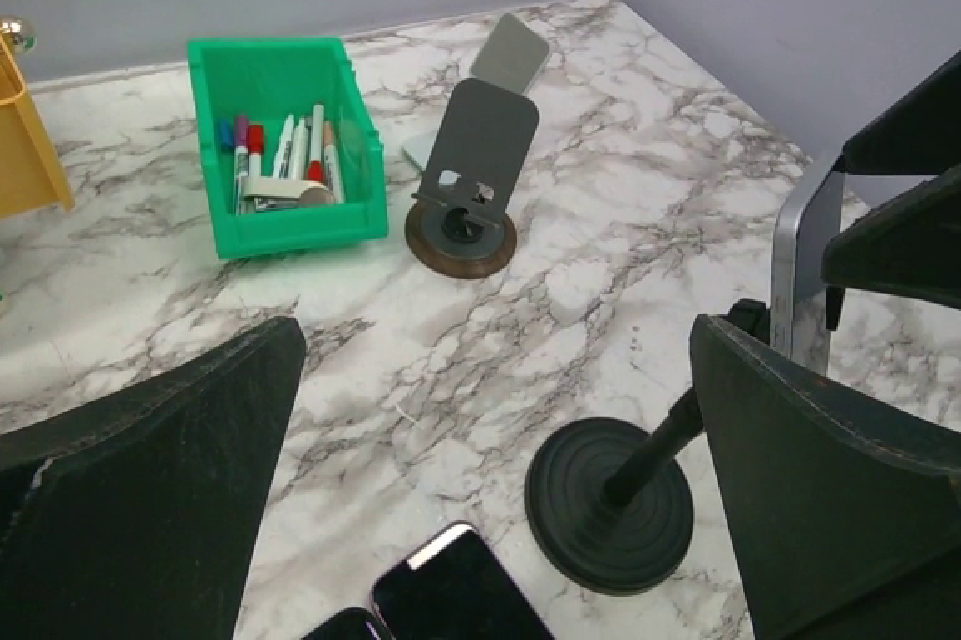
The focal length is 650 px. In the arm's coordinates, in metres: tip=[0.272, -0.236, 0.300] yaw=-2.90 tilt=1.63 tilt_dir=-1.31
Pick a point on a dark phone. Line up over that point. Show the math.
Dark phone: pixel (356, 615)
Going straight down, the gripper lands at: (388, 637)
Gap right in the picture ≈ -0.019 m
Gap up in the picture ≈ 0.007 m
Picture right, in the arm's axes = (cos(yaw), sin(yaw)) = (cos(-2.90), sin(-2.90)) = (-0.971, -0.239)
Picture up, in the arm's axes = (-sin(yaw), cos(yaw)) = (0.239, -0.971)
Move = gap right × picture right + gap up × picture up = -0.019 × (-0.971, -0.239) + 0.007 × (0.239, -0.971) = (0.020, -0.002) m
Target = tip + move = (0.272, -0.236) + (0.020, -0.002) = (0.292, -0.238) m
Length of the move = √(0.020² + (-0.002)²) = 0.02010 m
Lined up to begin with (within 0.02 m)? 0.02010 ≥ 0.02, so no
